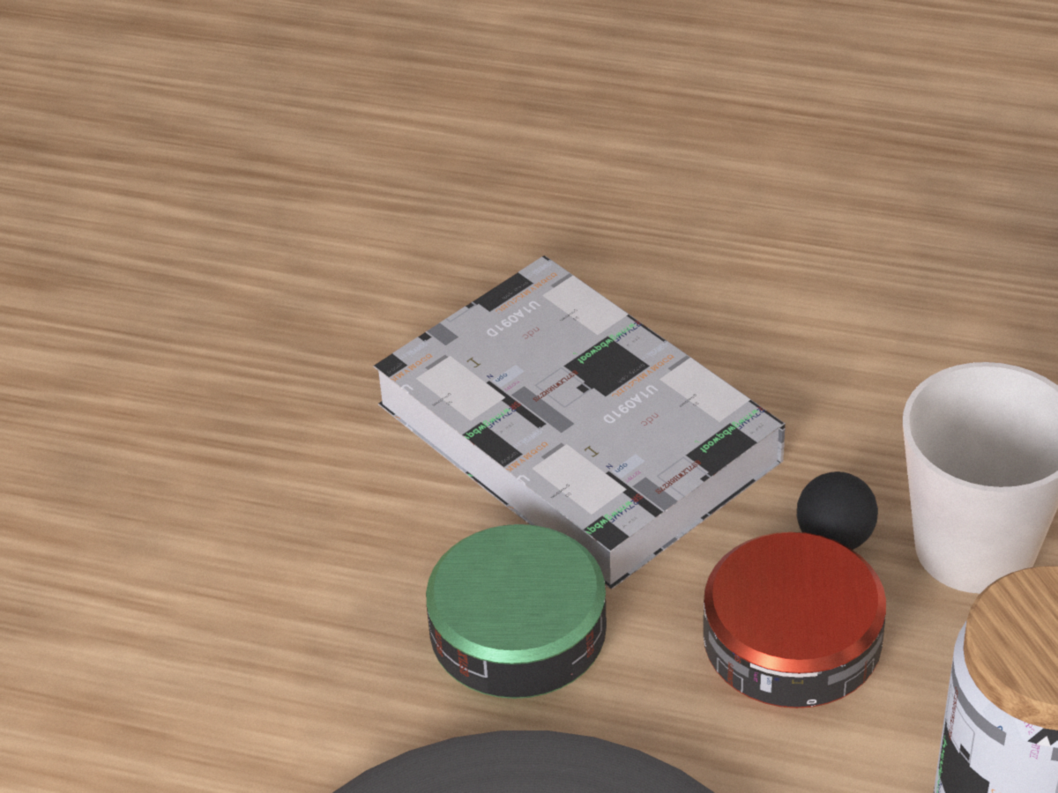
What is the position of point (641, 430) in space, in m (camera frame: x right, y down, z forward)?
(0.057, 0.017, 1.172)

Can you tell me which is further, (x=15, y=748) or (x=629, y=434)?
(x=629, y=434)

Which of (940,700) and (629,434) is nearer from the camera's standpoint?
(940,700)

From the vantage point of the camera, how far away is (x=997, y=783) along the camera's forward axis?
37.05 inches

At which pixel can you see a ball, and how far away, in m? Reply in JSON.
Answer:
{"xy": [838, 508], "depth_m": 1.122}

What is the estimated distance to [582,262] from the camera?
1306mm

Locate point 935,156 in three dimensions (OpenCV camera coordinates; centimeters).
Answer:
(23.7, -14.0, 135.9)

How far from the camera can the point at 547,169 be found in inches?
53.70

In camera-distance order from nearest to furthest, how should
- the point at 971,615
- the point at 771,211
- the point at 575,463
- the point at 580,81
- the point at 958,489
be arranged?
1. the point at 971,615
2. the point at 958,489
3. the point at 575,463
4. the point at 771,211
5. the point at 580,81

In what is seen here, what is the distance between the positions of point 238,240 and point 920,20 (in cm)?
45.2

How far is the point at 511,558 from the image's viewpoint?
1.109m

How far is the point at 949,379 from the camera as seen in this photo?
3.653 feet

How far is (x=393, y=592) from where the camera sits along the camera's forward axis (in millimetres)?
1142

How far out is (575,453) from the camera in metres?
1.163

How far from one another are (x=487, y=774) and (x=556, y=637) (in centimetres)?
7.2

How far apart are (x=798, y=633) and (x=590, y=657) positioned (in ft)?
0.326

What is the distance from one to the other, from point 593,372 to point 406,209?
0.200 meters

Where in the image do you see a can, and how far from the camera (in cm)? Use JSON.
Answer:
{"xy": [517, 611], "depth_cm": 108.6}

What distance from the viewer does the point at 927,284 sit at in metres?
1.282
